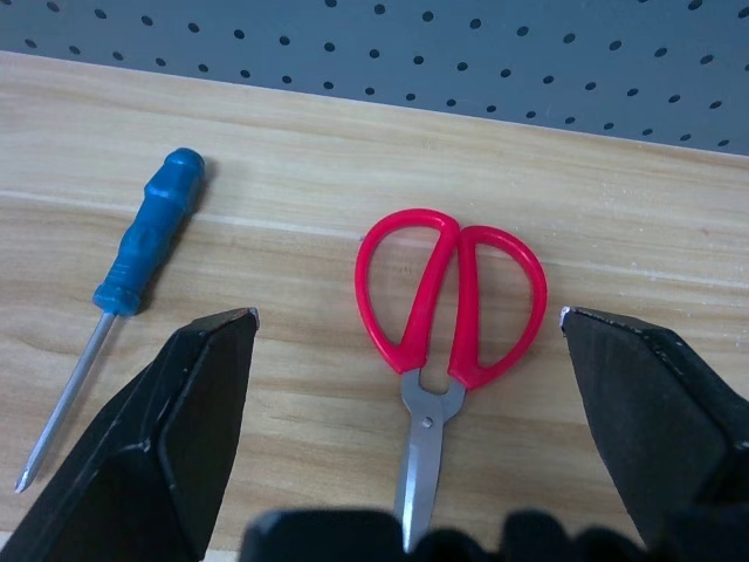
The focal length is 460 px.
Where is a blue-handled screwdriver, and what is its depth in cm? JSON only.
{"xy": [172, 190], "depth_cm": 20.5}
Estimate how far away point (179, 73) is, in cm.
26.4
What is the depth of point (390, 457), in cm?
17.4
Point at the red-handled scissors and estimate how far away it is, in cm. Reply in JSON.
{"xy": [430, 409], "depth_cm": 17.8}
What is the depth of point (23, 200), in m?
0.220
